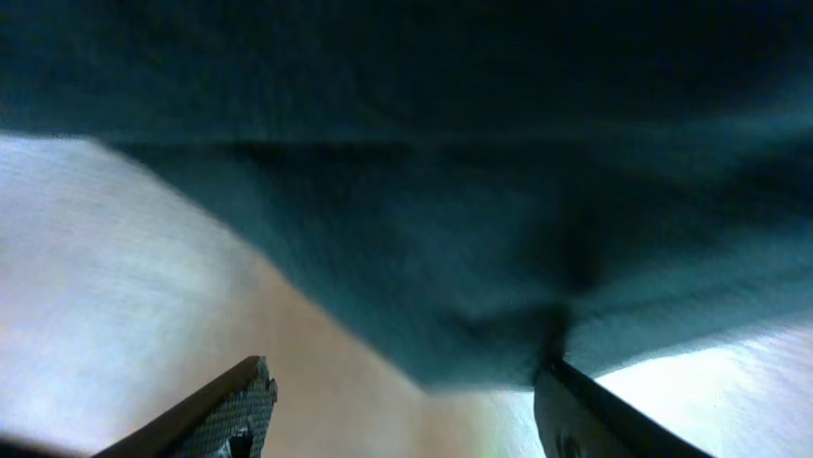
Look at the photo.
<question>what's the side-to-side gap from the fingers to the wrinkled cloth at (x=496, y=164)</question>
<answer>Right: 1.8 centimeters</answer>
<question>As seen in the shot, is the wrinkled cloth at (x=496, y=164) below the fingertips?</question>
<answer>No</answer>
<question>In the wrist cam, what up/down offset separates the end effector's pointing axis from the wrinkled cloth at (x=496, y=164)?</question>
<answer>Up: 4.9 centimeters</answer>
